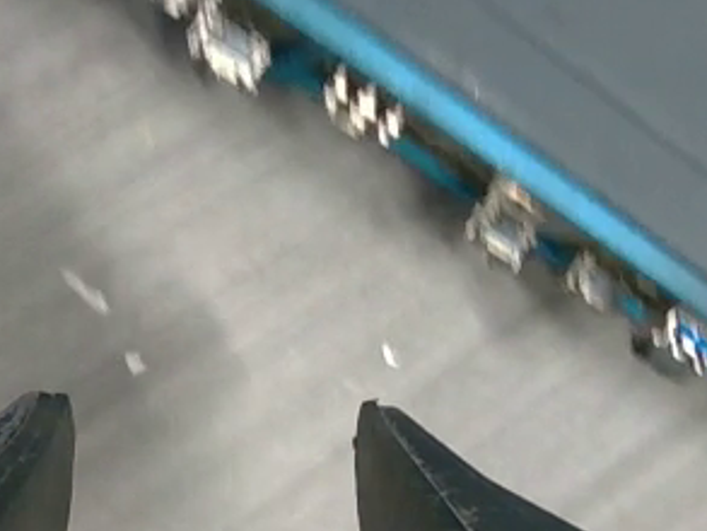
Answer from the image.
How far back from the lens is the point at <326, 454>?
Answer: Roughly 20.6 centimetres.
The point at <148, 346> — depth?
Answer: Roughly 18.9 centimetres.
Order the point at <411, 95> and the point at <365, 384> by distance to the camera: which is closest?
Answer: The point at <411, 95>.
Need depth of the point at <705, 1> from the camera.
Answer: Roughly 18.0 centimetres.
Give me the range from the camera to the point at <92, 158>.
Answer: Roughly 18.2 centimetres.
what is distance of the point at <466, 104> to the camera
Answer: Roughly 16.4 centimetres.
I want to know how far the point at <705, 1> is from the point at <326, 454>.
Answer: Roughly 11.5 centimetres.
Measure the straight-line distance from the point at <365, 384> to the point at <92, 158>.
Answer: Roughly 7.6 centimetres.
